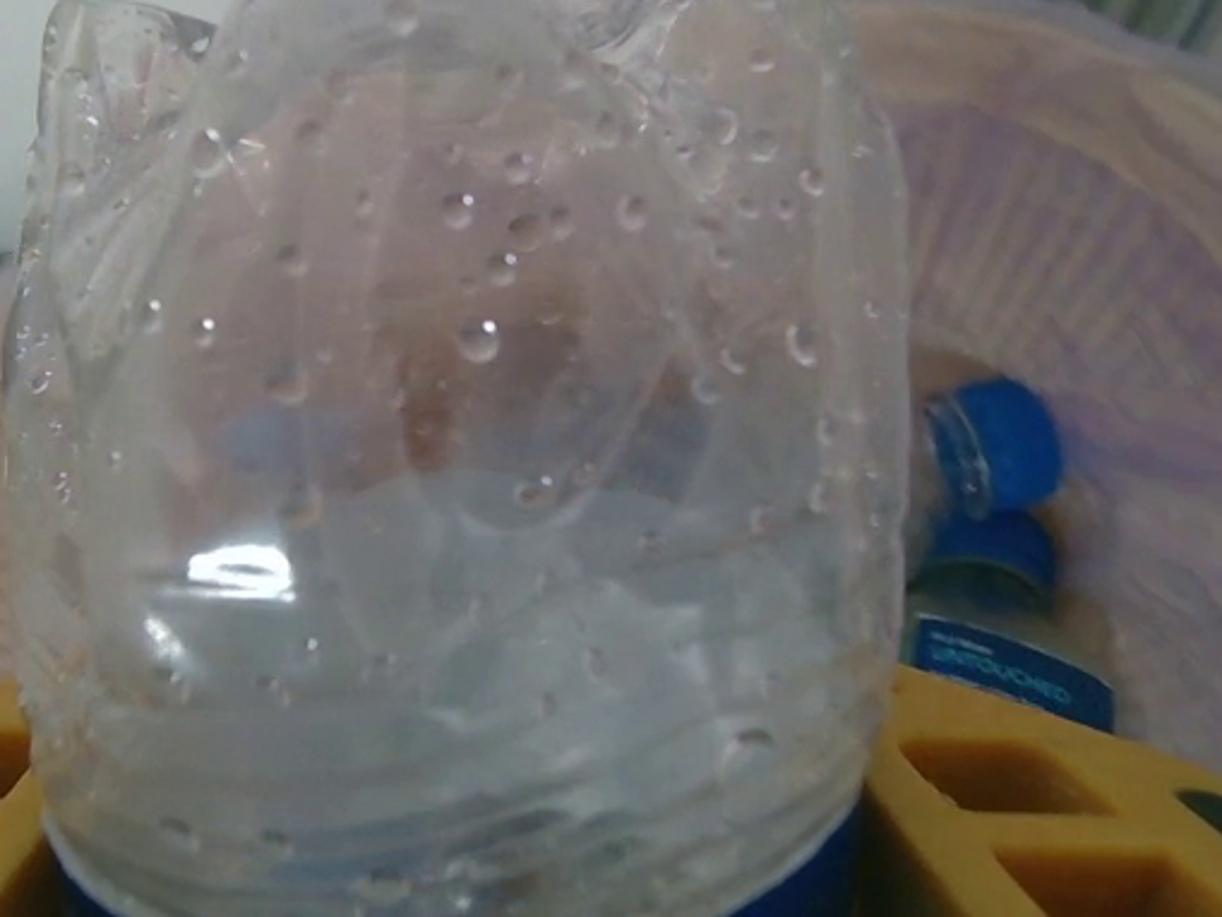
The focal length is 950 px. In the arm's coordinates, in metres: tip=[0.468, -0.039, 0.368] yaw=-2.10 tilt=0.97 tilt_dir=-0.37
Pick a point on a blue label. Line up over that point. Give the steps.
Blue label: at (971, 654)
Where the gripper would land: (673, 794)
Offset right in the image ~ 0.077 m
Offset up in the image ~ 0.021 m
Image right, in the arm's axes = (cos(yaw), sin(yaw)) = (cos(-2.10), sin(-2.10)) = (-0.505, -0.863)
Image up, in the arm's axes = (-sin(yaw), cos(yaw)) = (0.863, -0.505)
Move = offset right * image right + offset up * image up = 0.077 * (-0.505, -0.863) + 0.021 * (0.863, -0.505) = (-0.021, -0.077) m
Target = tip + move = (0.468, -0.039) + (-0.021, -0.077) = (0.447, -0.116) m
Distance to move = sqrt((-0.021)**2 + (-0.077)**2) = 0.080 m
Lined up already (within 0.02 m)? 0.080 >= 0.02, so no
